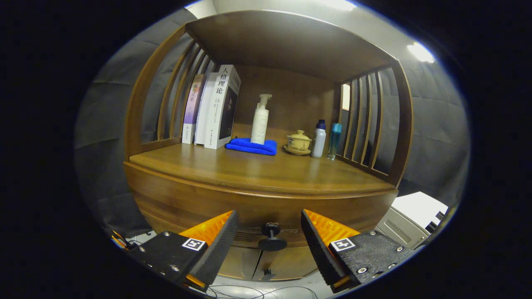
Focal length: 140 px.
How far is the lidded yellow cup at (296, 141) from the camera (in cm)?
42.6
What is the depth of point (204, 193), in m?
0.150
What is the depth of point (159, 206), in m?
0.149
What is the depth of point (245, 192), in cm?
15.7
